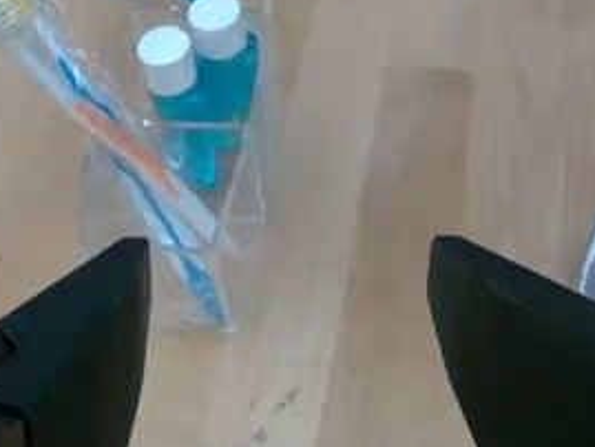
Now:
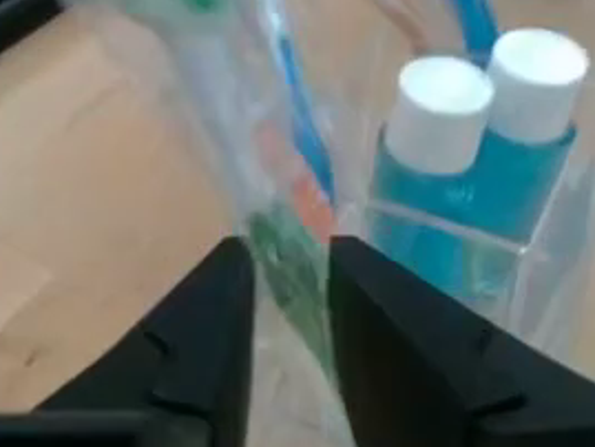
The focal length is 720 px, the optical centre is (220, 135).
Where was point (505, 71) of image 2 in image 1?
[195, 26]
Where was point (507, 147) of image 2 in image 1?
[215, 63]
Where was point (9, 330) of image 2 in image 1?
out of view
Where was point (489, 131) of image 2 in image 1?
[201, 58]
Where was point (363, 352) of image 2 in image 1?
on the gripper
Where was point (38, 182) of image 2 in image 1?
out of view
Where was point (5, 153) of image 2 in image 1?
out of view
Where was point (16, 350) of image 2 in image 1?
out of view
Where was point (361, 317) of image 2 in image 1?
on the gripper
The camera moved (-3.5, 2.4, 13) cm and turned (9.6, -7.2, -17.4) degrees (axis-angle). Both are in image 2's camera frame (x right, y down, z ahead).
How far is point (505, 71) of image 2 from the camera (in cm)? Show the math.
Match in image 1: (195, 26)
Lens distortion: small
With the camera's turn undone = (195, 26) rotated by (-9.6, 7.2, 17.4) degrees = (300, 157)
Disparity in x = 300 - 505 = -205 px
Pixels from centre = 300 - 220 = 80 px
Depth = (focal length × move right - pixels from centre × move ahead) / disparity = (720 × (-3.5) - 80 × 13) / (-205) = (-2520 - 1040) / (-205) = -3560 / (-205) = 17.4 cm
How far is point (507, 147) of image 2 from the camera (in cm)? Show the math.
Match in image 1: (215, 63)
Lens distortion: small
With the camera's turn undone = (215, 63) rotated by (-9.6, 7.2, 17.4) degrees = (308, 198)
Disparity in x = 308 - 507 = -199 px
Pixels from centre = 308 - 220 = 88 px
Depth = (focal length × move right - pixels from centre × move ahead) / disparity = (720 × (-3.5) - 88 × 13) / (-199) = (-2520 - 1144) / (-199) = -3664 / (-199) = 18.4 cm
